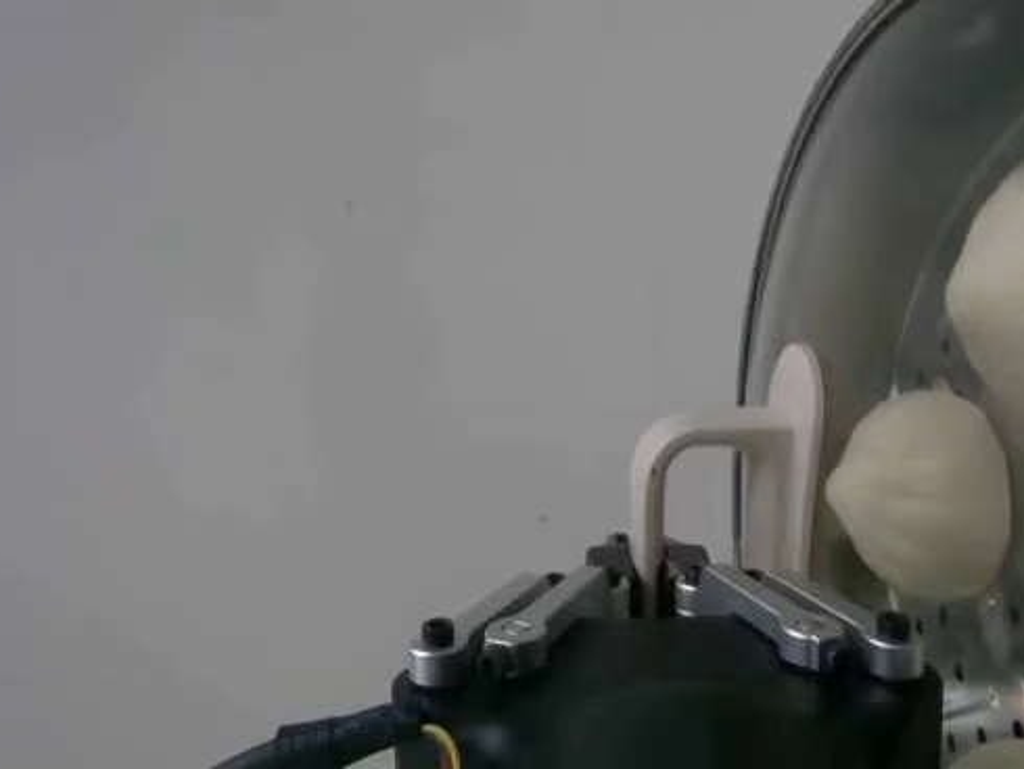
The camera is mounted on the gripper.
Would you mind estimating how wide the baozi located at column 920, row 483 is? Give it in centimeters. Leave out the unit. 5.8
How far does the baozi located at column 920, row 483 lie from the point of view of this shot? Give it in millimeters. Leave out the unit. 234
